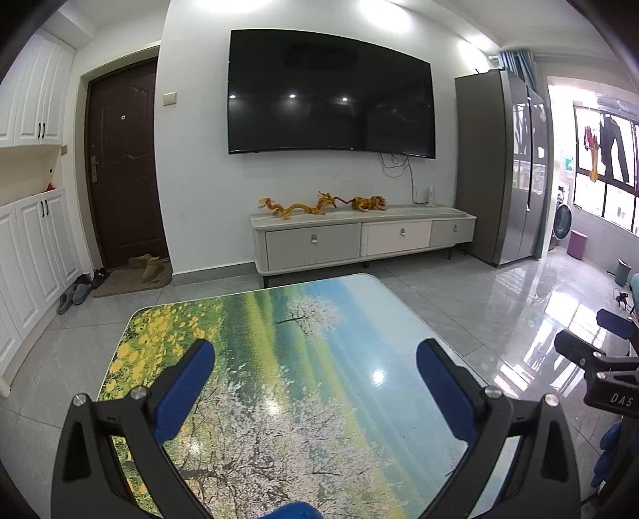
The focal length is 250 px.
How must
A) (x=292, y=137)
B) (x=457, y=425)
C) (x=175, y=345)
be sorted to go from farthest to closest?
1. (x=292, y=137)
2. (x=175, y=345)
3. (x=457, y=425)

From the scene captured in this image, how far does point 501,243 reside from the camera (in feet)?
5.266

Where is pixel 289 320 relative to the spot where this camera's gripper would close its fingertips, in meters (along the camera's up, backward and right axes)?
(-0.059, -0.308, -0.049)

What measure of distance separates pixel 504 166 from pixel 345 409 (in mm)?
2084

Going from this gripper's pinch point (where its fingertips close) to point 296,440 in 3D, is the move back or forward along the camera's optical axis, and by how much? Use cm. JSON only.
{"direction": "forward", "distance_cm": 9.6}

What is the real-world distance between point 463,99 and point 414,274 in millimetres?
1708

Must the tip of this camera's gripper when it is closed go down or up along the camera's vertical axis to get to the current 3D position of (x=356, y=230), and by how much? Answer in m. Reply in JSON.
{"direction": "up", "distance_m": 0.268}

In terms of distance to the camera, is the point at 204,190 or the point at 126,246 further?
the point at 126,246

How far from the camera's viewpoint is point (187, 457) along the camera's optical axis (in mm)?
187

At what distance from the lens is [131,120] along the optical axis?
136.2cm

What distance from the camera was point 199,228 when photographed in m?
1.425

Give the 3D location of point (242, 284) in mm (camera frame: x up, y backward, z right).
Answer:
(-99, -1522, -473)

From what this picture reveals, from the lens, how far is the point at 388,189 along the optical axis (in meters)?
1.744

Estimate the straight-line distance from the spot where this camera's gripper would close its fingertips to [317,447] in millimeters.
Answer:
184

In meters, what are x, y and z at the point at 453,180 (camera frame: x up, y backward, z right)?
(0.823, -1.926, 1.273)

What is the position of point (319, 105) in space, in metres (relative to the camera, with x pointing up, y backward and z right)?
(1.015, -1.281, 0.017)

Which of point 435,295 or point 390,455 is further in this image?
point 435,295

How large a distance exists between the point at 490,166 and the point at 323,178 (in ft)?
4.657

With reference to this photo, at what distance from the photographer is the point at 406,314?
1.451ft

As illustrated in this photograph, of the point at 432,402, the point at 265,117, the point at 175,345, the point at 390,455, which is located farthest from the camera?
the point at 265,117

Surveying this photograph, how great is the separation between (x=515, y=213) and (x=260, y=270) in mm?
2045

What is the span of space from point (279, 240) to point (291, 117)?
2.496 feet

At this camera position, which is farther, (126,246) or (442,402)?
(126,246)

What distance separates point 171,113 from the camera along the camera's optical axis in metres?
1.073

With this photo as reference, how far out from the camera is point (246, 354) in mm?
356

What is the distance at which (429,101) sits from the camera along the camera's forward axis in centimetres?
146.6

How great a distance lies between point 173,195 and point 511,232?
2564 mm
